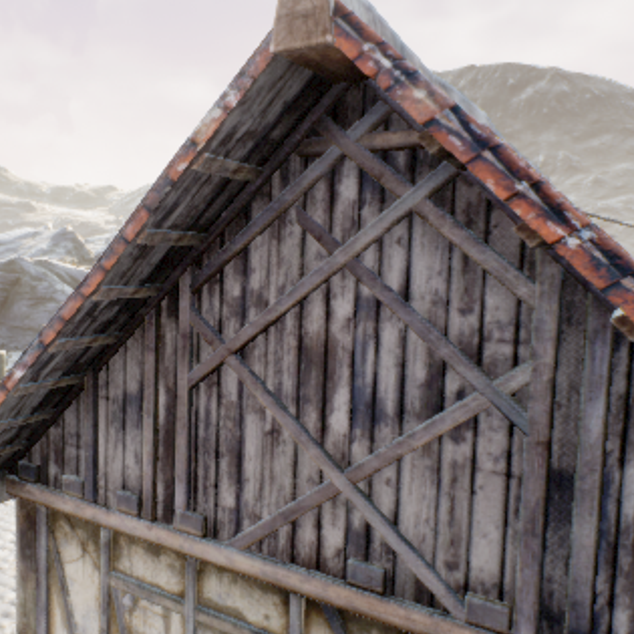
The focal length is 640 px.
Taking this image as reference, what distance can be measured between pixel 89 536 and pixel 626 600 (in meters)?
3.45

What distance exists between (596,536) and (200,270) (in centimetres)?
235

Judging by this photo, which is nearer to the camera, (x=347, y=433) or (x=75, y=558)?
(x=347, y=433)

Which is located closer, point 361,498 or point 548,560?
point 548,560

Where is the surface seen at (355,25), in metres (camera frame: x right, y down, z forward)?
(0.14, -1.20, 2.70)

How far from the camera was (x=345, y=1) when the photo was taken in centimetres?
287

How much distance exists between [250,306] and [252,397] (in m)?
0.53

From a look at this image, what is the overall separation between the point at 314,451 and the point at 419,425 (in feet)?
1.93

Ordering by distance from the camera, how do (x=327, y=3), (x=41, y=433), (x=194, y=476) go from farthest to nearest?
(x=41, y=433)
(x=194, y=476)
(x=327, y=3)

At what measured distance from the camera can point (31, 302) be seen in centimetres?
3076

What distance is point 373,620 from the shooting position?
3833 mm

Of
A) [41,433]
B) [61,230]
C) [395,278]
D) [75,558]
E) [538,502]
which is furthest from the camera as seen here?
[61,230]

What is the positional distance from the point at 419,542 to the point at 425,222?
5.25 feet

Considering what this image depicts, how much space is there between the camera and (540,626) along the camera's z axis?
323cm

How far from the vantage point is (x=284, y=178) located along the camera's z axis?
3.59m

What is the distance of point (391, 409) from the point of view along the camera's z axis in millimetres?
3438

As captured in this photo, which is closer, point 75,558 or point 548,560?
point 548,560

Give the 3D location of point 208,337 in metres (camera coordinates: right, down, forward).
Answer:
(-0.67, 0.12, 3.82)

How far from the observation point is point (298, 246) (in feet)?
11.7

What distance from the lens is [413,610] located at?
3.41m

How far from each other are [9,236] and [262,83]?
42.3 m

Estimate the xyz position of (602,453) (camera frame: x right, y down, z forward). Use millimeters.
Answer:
(1173, 579, 3056)

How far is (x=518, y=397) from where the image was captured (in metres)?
3.20
